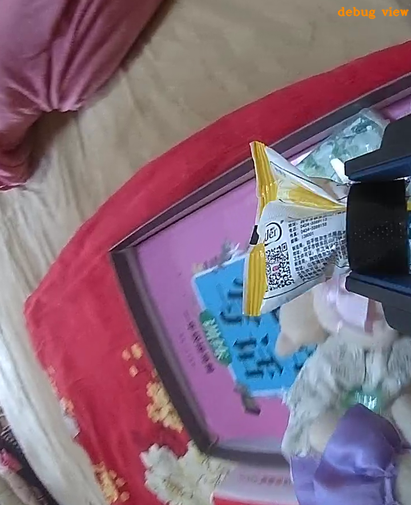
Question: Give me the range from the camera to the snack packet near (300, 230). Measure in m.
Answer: around 0.114 m

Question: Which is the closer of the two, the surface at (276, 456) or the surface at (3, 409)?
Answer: the surface at (276, 456)

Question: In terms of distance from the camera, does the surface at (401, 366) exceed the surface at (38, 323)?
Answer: nope

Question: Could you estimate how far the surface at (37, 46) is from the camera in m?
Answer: around 0.266 m

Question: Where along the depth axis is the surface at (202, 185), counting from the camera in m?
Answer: around 0.256 m

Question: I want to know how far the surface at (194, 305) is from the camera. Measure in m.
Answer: around 0.304 m

